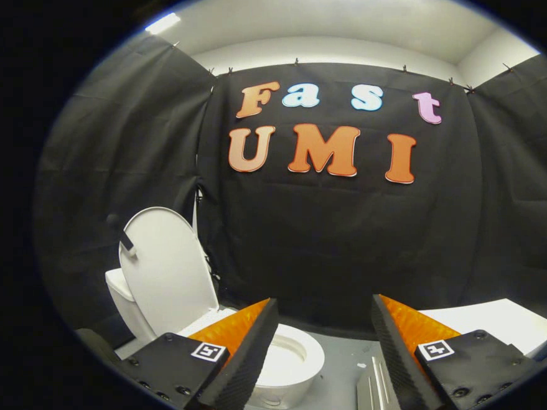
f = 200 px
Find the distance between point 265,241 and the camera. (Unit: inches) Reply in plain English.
It's roughly 49.8 inches from the lens.
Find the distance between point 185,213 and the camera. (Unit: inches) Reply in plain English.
It's roughly 56.4 inches from the lens.
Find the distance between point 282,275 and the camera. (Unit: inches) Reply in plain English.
It's roughly 48.5 inches from the lens.
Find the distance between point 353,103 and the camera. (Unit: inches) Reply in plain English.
It's roughly 38.1 inches from the lens.
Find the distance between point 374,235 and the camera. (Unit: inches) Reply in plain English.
It's roughly 37.9 inches from the lens.
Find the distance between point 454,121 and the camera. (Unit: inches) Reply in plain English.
It's roughly 27.5 inches from the lens.
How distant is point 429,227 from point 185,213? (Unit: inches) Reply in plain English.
My estimate is 63.9 inches.
